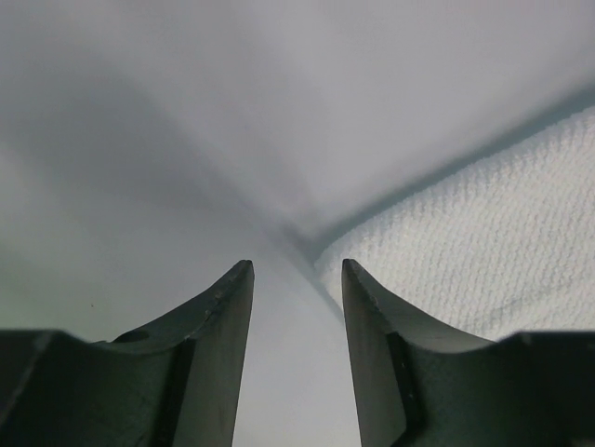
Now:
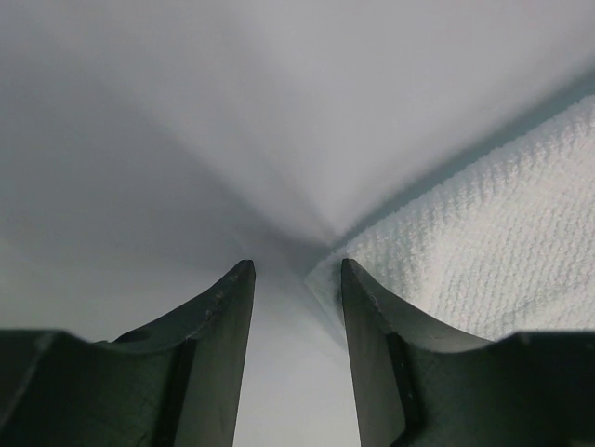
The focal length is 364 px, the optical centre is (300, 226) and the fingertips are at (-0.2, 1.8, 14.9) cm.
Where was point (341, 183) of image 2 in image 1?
[343, 182]
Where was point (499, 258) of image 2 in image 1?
[488, 257]
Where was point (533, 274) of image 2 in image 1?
[519, 274]
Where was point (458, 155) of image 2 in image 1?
[452, 162]
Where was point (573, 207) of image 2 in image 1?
[554, 215]
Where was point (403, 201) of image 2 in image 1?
[399, 198]
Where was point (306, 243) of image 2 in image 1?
[308, 236]
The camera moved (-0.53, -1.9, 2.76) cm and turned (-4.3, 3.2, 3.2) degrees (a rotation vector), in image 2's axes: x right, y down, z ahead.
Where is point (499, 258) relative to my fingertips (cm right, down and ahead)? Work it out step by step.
Match in image 1: (488, 257)
Lens distortion: small
With the camera's turn undone = (488, 257) rotated by (4.3, -3.2, -3.2) degrees = (463, 219)
Parallax in y = 219 − 258 = -39 px
Pixels from centre = 219 − 226 = -7 px
Depth = (focal length × move down − pixels from centre × move ahead) / parallax = (364 × (-1.9) − (-7) × 2.76) / (-39) = (-691.6 − (-19.32)) / (-39) = -672.28 / (-39) = 17.2 cm
Right of the camera = (x − centre x) × depth / focal length = (499 − 300) × 17.2 / 364 = 9.4 cm
Down from the camera = (y − centre y) × depth / focal length = (258 − 226) × 17.2 / 364 = 1.5 cm
From the fingertips = (right, down, depth) − fingertips = (9.4, 1.5, 17.2) − (-0.2, 1.8, 14.9) = (9.6, -0.3, 2.3) cm
Is that point where the fingertips would close? no
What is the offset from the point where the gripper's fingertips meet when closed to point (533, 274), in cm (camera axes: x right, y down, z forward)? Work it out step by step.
Match in image 1: (519, 274)
Lens distortion: small
With the camera's turn undone = (519, 274) rotated by (4.3, -3.2, -3.2) degrees = (493, 234)
Parallax in x = 493 − 533 = -40 px
Pixels from centre = 493 − 300 = 193 px
Depth = (focal length × move right − pixels from centre × move ahead) / parallax = (364 × (-0.53) − 193 × 2.76) / (-40) = (-192.92 − 532.68) / (-40) = -725.6 / (-40) = 18.1 cm
Right of the camera = (x − centre x) × depth / focal length = (533 − 300) × 18.1 / 364 = 11.6 cm
Down from the camera = (y − centre y) × depth / focal length = (274 − 226) × 18.1 / 364 = 2.4 cm
From the fingertips = (right, down, depth) − fingertips = (11.6, 2.4, 18.1) − (-0.2, 1.8, 14.9) = (11.8, 0.6, 3.2) cm
Is that point where the fingertips would close? no
